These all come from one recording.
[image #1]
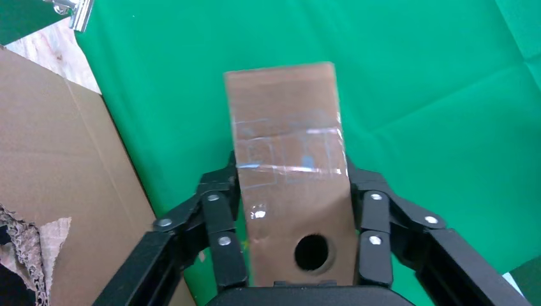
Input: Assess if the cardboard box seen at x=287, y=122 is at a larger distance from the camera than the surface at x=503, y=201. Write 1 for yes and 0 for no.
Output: 0
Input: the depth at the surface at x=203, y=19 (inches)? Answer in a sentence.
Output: The surface at x=203, y=19 sits 13.7 inches from the camera.
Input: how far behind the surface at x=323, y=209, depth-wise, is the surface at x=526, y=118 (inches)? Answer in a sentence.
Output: Taking the surface at x=323, y=209 as the reference, the surface at x=526, y=118 is farther away by 10.6 inches.
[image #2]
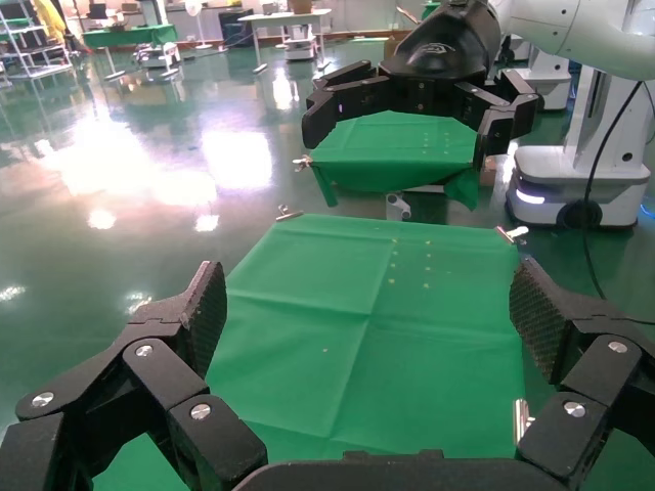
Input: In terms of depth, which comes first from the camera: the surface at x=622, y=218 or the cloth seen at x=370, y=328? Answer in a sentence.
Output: Between the surface at x=622, y=218 and the cloth seen at x=370, y=328, the one more in the foreground is the cloth seen at x=370, y=328.
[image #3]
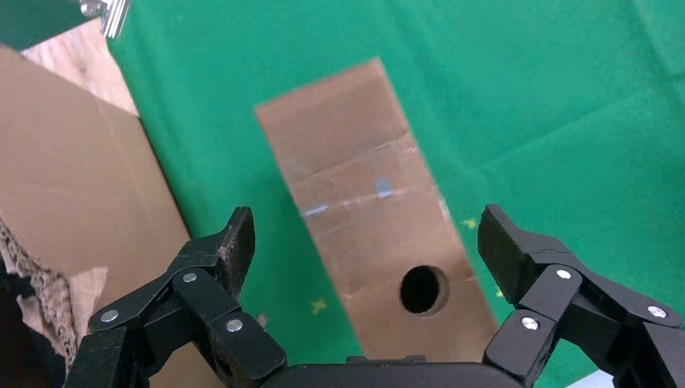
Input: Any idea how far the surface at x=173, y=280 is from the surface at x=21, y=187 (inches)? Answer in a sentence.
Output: The distance separating the surface at x=173, y=280 and the surface at x=21, y=187 is roughly 5.0 inches.
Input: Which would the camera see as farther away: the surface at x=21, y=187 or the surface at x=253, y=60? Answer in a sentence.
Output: Checking the surface at x=21, y=187 against the surface at x=253, y=60, the farther from the camera turns out to be the surface at x=253, y=60.
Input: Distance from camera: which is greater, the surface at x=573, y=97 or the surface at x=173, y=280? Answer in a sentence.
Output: From the camera's viewpoint, the farther of the surface at x=573, y=97 and the surface at x=173, y=280 is the surface at x=573, y=97.
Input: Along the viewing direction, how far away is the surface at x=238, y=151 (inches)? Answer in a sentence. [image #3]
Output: The scene depth at the surface at x=238, y=151 is 14.0 inches.
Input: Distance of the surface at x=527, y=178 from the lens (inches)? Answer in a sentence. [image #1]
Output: The camera is separated from the surface at x=527, y=178 by 15.9 inches.
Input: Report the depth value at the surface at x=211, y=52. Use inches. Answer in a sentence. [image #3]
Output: The surface at x=211, y=52 lies at roughly 13.7 inches from the camera.
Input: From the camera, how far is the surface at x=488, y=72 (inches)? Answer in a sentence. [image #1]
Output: The camera's distance to the surface at x=488, y=72 comes out to 15.5 inches.
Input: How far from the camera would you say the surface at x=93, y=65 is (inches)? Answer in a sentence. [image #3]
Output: Measured from the camera, the surface at x=93, y=65 is 29.9 inches away.
